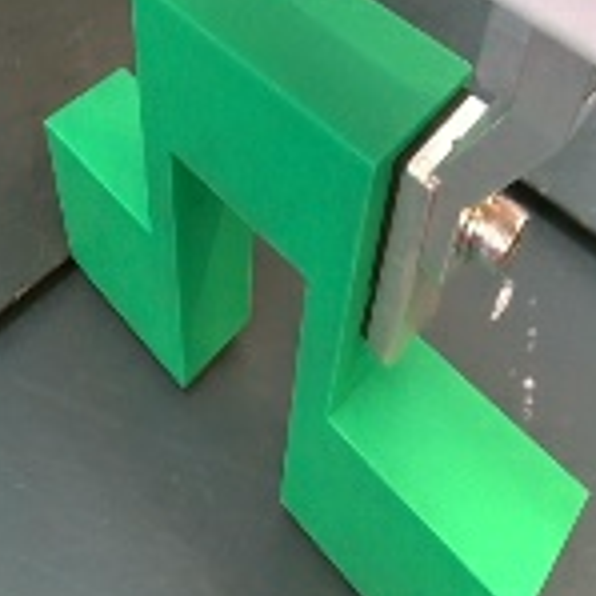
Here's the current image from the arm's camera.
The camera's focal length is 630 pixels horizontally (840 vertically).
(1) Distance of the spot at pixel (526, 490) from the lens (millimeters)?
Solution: About 152 millimeters
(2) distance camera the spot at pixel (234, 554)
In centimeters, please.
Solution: About 17.5 centimeters
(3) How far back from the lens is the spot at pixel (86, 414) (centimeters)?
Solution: About 19.5 centimeters
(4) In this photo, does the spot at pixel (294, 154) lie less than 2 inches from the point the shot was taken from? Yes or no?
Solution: No
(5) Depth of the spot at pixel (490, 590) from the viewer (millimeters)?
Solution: About 137 millimeters
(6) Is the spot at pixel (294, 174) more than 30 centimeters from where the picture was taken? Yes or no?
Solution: No
